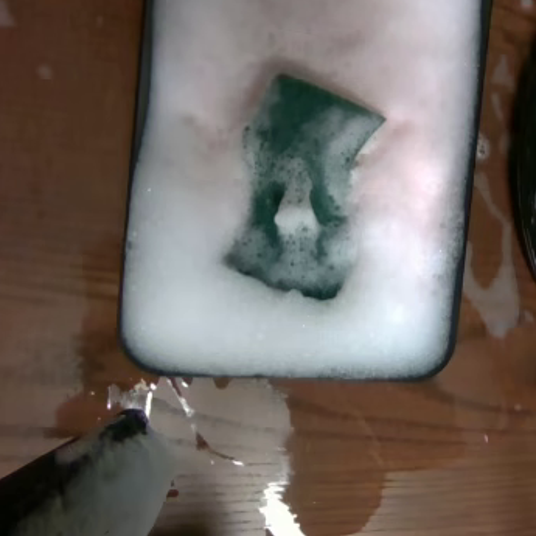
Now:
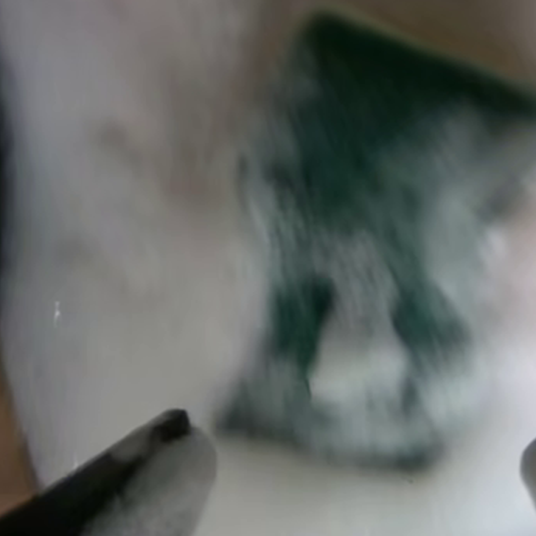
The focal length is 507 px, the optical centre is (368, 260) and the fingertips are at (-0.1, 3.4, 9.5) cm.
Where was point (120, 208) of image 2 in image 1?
[190, 150]
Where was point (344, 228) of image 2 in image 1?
[289, 156]
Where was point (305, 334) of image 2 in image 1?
[268, 215]
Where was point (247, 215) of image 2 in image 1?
[246, 153]
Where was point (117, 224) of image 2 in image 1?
[187, 157]
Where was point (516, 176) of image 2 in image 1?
[359, 142]
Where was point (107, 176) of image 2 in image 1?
[186, 136]
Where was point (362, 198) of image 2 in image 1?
[297, 143]
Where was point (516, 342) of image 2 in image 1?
[370, 225]
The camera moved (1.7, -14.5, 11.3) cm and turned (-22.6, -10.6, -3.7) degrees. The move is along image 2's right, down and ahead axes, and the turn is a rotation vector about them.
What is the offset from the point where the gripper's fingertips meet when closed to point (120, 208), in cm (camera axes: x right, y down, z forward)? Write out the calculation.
Same point in image 1: (190, 150)
Lens distortion: small
Corrected for the turn = (190, 150) rotated by (22.6, 10.6, 3.7) degrees = (283, -91)
Disparity in y = -91 - 208 = -299 px
Pixels from centre = -91 - 260 = -351 px
Depth = (focal length * move down - pixels from centre * move ahead) / disparity = (507 * (-14.5) - (-351) * 11.3) / (-299) = (-7351.5 - (-3966.3)) / (-299) = -3385.2 / (-299) = 11.3 cm
Right of the camera = (x - centre x) * depth / focal length = (120 - 368) * 11.3 / 507 = -5.5 cm
Down from the camera = (y - centre y) * depth / focal length = (208 - 260) * 11.3 / 507 = -1.2 cm
From the fingertips = (right, down, depth) - fingertips = (-5.5, -1.2, 11.3) - (-0.1, 3.4, 9.5) = (-5.4, -4.6, 1.8) cm
Between the fingers? no
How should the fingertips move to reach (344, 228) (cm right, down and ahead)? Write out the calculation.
Same point in image 1: (289, 156)
Lens distortion: small
Corrected for the turn = (289, 156) rotated by (22.6, 10.6, 3.7) degrees = (394, -85)
Disparity in y = -85 - 228 = -313 px
Pixels from centre = -85 - 260 = -345 px
Depth = (focal length * move down - pixels from centre * move ahead) / disparity = (507 * (-14.5) - (-345) * 11.3) / (-313) = (-7351.5 - (-3898.5)) / (-313) = -3453 / (-313) = 11.0 cm
Right of the camera = (x - centre x) * depth / focal length = (344 - 368) * 11.0 / 507 = -0.5 cm
Down from the camera = (y - centre y) * depth / focal length = (228 - 260) * 11.0 / 507 = -0.7 cm
From the fingertips = (right, down, depth) - fingertips = (-0.5, -0.7, 11.0) - (-0.1, 3.4, 9.5) = (-0.4, -4.1, 1.5) cm
Between the fingers? no
